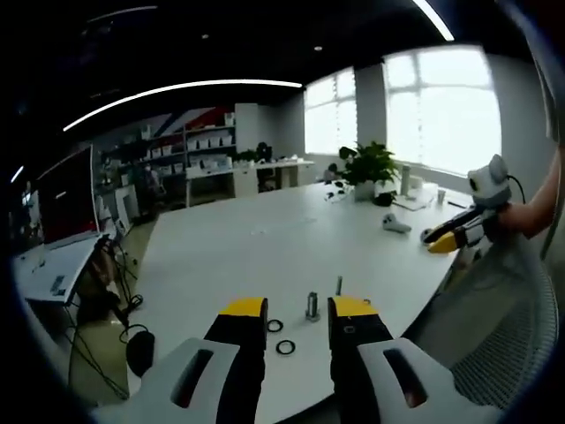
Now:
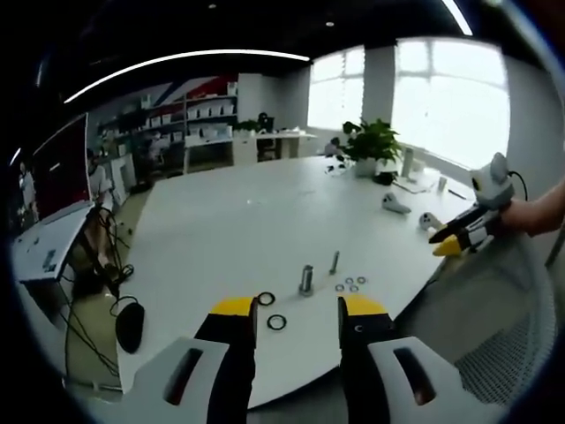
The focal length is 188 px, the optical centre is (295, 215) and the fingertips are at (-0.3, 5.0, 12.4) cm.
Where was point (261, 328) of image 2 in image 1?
[270, 353]
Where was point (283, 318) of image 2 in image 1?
[291, 343]
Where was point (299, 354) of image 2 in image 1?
[308, 376]
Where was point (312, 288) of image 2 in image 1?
[318, 313]
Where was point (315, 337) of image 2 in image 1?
[323, 359]
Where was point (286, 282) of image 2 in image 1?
[293, 308]
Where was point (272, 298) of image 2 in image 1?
[280, 324]
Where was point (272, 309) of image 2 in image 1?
[280, 335]
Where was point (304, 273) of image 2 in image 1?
[309, 299]
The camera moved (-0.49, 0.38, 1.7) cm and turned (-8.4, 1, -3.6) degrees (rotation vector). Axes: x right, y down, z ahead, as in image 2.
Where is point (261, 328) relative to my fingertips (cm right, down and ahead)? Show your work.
In image 1: (270, 353)
Lens distortion: too large to triangulate
Depth ≈ 27.8 cm
Right of the camera ≈ -5.9 cm
Down from the camera ≈ 19.5 cm
From the fingertips = (right, down, depth) - fingertips = (-5.9, 19.5, 27.8) - (-0.3, 5.0, 12.4) = (-5.6, 14.5, 15.4) cm
Between the fingers? no
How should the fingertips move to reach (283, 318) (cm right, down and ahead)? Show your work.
In image 1: (291, 343)
Lens distortion: too large to triangulate
Depth ≈ 29.8 cm
Right of the camera ≈ -2.3 cm
Down from the camera ≈ 18.3 cm
From the fingertips = (right, down, depth) - fingertips = (-2.3, 18.3, 29.8) - (-0.3, 5.0, 12.4) = (-2.0, 13.3, 17.4) cm
Between the fingers? no
